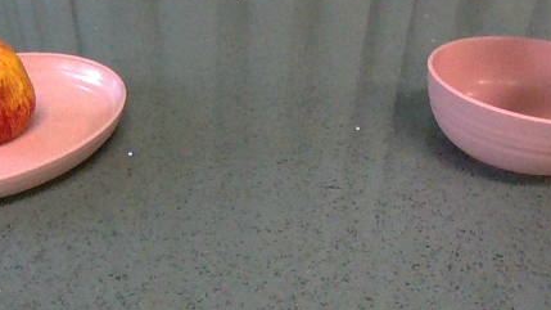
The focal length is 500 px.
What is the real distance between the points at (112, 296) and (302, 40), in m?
0.384
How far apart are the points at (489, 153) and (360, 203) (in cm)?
8.2
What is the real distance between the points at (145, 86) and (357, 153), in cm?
20.0
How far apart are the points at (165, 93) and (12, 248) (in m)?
0.202
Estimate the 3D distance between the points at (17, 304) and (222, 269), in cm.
10.3
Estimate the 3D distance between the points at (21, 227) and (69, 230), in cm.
3.0
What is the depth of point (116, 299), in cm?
24.6
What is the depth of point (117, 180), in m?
0.328
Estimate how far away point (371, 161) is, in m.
0.346
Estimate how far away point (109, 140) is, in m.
0.352
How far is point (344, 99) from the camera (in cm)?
42.3
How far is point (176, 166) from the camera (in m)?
0.341
